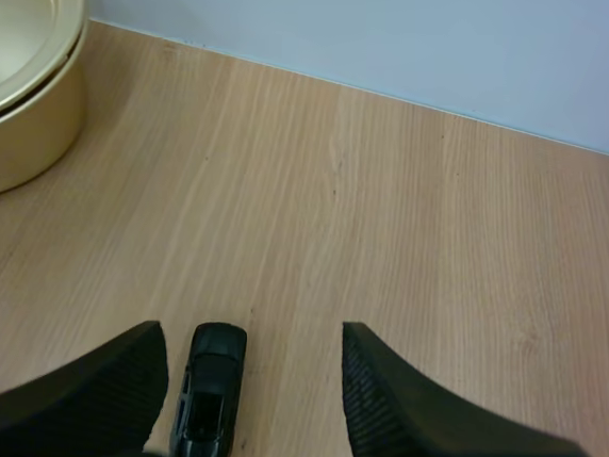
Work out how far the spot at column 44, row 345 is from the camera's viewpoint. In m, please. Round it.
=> 0.20
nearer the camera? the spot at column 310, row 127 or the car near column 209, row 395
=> car near column 209, row 395
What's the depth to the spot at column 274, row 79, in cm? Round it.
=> 30
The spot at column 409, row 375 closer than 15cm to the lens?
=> Yes
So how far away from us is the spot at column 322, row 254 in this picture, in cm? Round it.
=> 25
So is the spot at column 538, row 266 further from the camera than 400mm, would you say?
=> No
